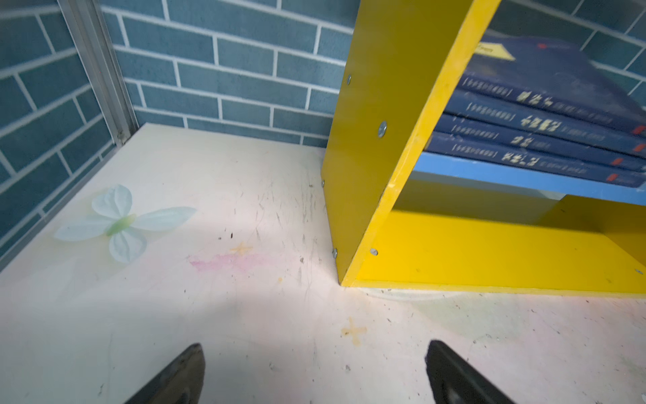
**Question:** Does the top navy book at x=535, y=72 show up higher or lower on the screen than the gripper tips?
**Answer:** higher

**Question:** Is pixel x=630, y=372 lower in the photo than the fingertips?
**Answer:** yes

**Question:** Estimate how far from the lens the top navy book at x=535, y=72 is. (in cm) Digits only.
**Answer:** 17.3

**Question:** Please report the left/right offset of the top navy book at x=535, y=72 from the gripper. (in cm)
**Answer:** 16.7 right

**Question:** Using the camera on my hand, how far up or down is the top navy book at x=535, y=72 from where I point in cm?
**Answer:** 10.2 up

